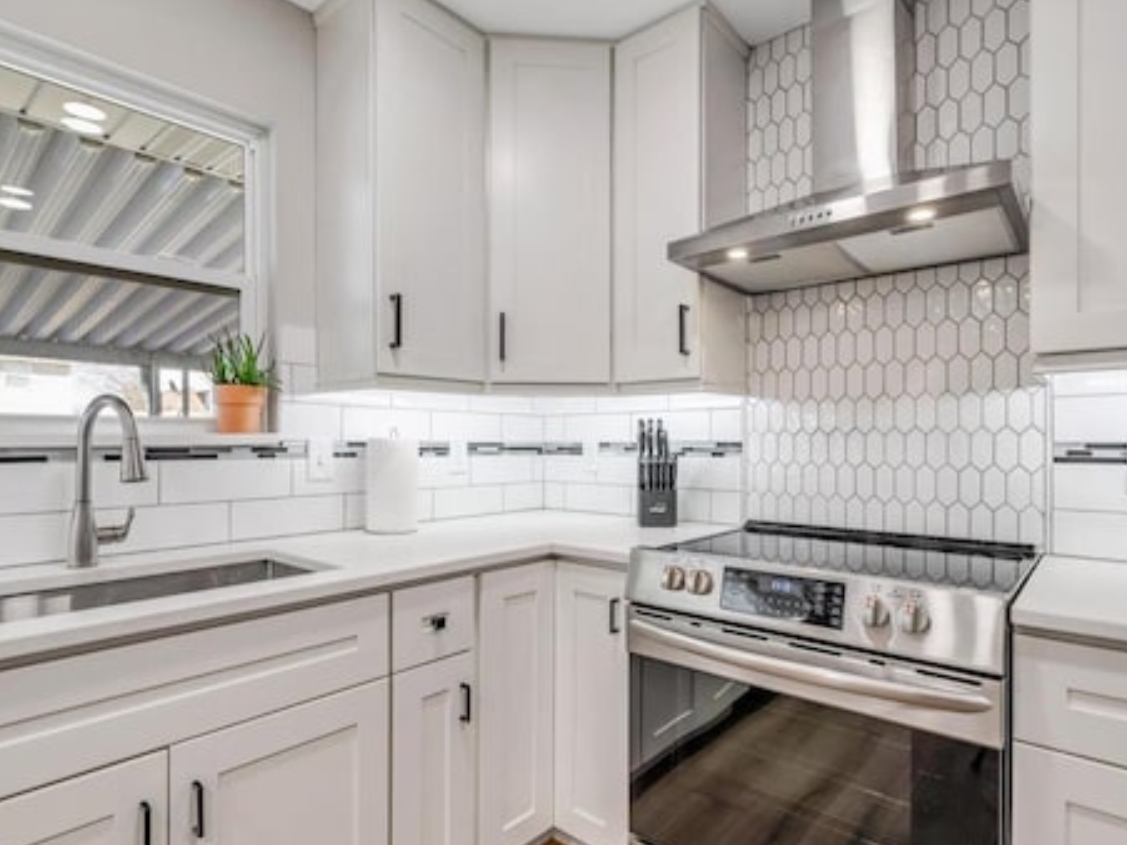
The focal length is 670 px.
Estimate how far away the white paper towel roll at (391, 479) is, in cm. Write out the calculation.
Edges: (392, 436), (392, 534)
True span ≈ 30.4 cm
Span in pixels = 534 − 436 = 98 px
Distance from the camera = focal length × true span / span in pixels = 670 × 30.4 / 98 = 207.8 cm
